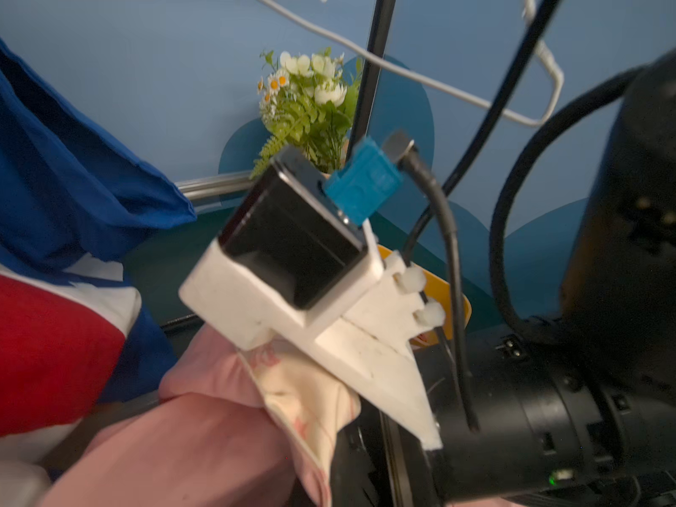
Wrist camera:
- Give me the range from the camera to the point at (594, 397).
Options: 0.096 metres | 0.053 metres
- 0.096 metres
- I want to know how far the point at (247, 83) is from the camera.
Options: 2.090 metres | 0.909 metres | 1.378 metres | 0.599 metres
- 0.599 metres
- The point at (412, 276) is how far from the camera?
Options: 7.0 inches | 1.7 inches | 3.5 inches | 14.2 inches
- 3.5 inches
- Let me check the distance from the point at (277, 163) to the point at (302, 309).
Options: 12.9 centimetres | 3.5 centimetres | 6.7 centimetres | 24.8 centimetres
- 3.5 centimetres
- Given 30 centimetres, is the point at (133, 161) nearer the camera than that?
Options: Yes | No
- Yes
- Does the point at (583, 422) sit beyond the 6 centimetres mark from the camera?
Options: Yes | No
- Yes
